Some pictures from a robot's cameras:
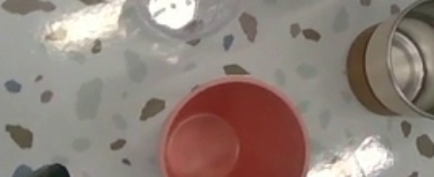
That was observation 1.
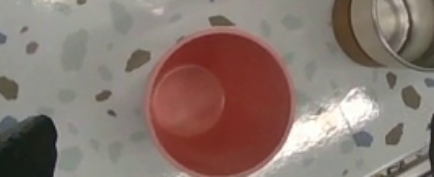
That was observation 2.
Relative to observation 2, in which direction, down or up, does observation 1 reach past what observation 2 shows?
up

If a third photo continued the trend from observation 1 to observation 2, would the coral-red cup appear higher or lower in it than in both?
higher

